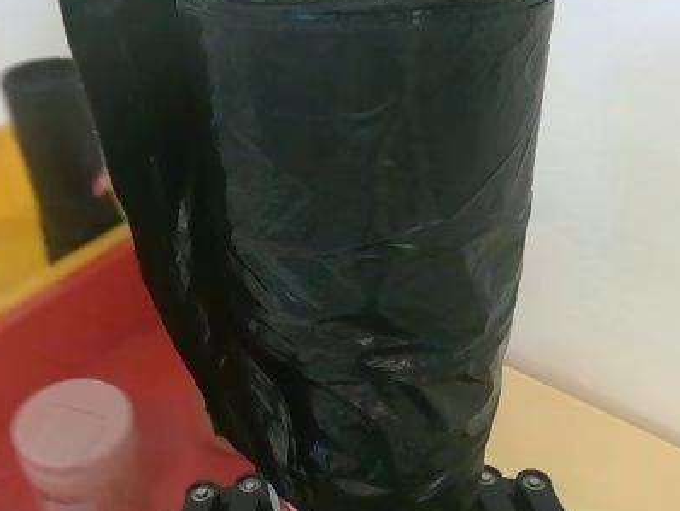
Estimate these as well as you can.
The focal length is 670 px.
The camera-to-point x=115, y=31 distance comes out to 8.4 cm.
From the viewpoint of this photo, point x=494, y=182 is 8.4 cm away.
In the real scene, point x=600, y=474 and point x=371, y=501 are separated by 26.6 cm, point to point.
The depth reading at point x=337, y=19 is 7.0 cm.
